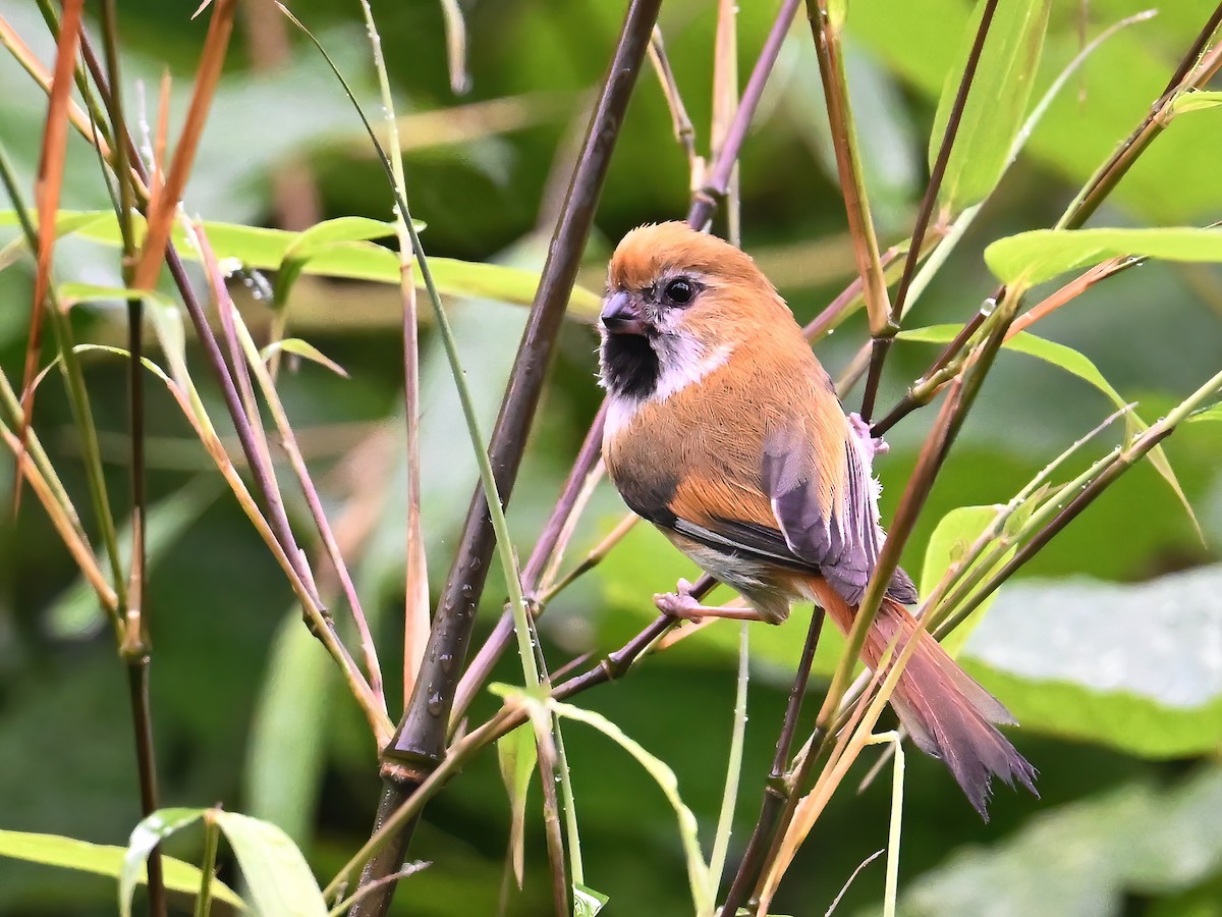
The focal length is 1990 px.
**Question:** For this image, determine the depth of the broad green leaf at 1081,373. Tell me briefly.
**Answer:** I'd say 26.9 cm.

